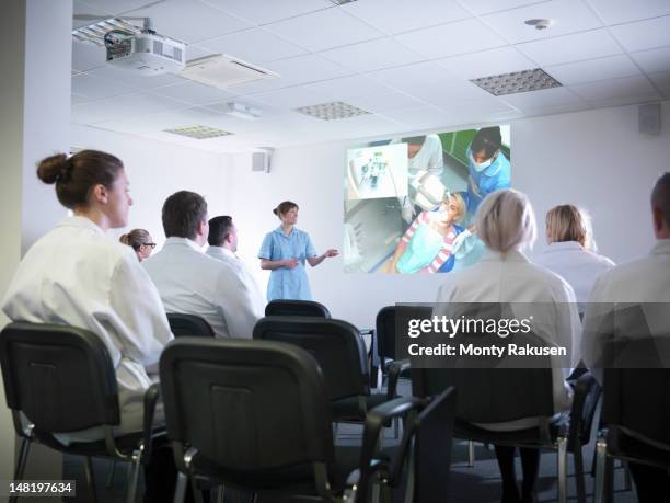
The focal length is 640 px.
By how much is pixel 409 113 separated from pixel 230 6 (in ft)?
9.44

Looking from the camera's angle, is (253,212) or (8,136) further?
(253,212)

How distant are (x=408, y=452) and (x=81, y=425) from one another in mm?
975

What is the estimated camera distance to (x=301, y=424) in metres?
1.42

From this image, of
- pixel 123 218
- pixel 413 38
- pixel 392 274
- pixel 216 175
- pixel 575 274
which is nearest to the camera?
pixel 123 218

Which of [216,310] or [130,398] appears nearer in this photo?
[130,398]

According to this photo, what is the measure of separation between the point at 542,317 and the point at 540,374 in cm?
20

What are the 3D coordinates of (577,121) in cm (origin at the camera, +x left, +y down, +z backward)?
(-239, -128, -634)

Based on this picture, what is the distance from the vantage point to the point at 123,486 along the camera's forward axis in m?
3.06

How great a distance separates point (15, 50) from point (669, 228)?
8.40 feet

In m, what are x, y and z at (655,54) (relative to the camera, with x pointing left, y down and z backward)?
(-2.33, -1.43, -4.68)

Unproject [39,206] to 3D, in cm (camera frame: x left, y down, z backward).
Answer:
(123, -19, -267)

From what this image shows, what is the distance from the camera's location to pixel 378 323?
3.62 m

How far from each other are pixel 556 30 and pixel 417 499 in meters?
3.42

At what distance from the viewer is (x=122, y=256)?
1879mm

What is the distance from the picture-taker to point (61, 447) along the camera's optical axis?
76.4 inches

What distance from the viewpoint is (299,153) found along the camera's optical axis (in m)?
8.25

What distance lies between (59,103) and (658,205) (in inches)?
92.9

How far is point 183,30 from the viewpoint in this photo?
433 centimetres

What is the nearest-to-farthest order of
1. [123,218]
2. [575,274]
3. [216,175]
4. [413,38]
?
[123,218] → [575,274] → [413,38] → [216,175]

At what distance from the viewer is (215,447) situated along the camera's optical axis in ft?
5.00

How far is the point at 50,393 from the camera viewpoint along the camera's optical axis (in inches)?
72.3

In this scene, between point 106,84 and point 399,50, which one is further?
point 106,84
